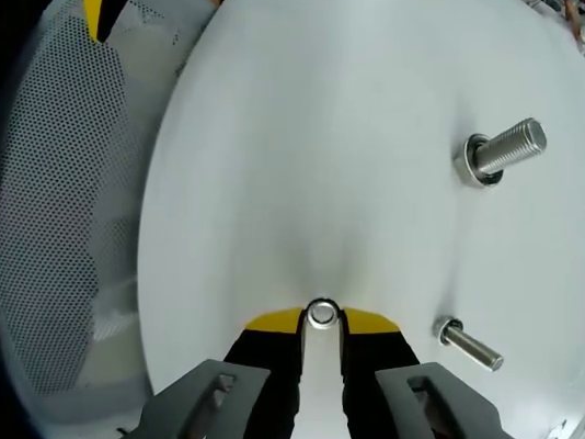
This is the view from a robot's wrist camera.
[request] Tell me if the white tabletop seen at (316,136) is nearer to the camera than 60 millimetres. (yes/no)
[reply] No.
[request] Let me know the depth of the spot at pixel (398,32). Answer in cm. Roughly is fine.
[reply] Approximately 13 centimetres.
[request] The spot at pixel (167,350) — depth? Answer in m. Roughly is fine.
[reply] Approximately 0.14 metres.
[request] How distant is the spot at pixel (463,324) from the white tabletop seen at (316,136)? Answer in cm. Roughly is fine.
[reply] Approximately 16 centimetres.
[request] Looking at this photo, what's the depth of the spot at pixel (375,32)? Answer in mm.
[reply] Approximately 137 millimetres.
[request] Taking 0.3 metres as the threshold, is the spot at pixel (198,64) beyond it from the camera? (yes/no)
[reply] No.
